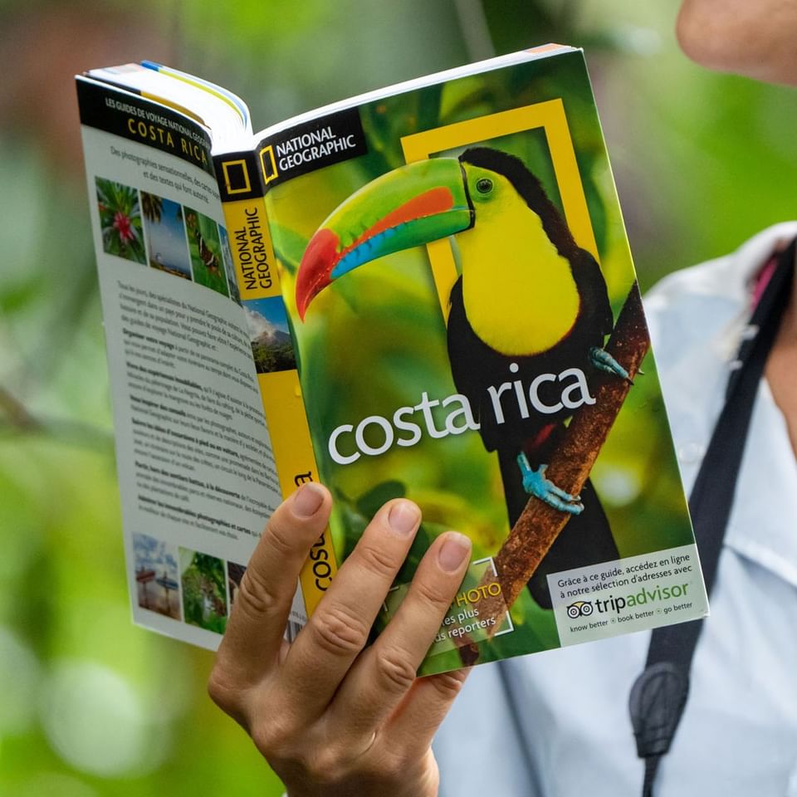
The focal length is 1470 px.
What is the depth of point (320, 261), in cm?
54.3
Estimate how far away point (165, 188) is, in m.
0.589
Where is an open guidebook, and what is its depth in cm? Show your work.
Pixel: (386, 349)
Edge pixels: (77, 90), (705, 598)
Apparent span = √((705 − 77)² + (598 − 90)²) = 808 px
Actual span ≈ 30.3 cm
Depth = focal length × actual span / apparent span = 1470 × 30.3 / 808 = 55.1 cm
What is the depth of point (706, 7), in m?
0.685
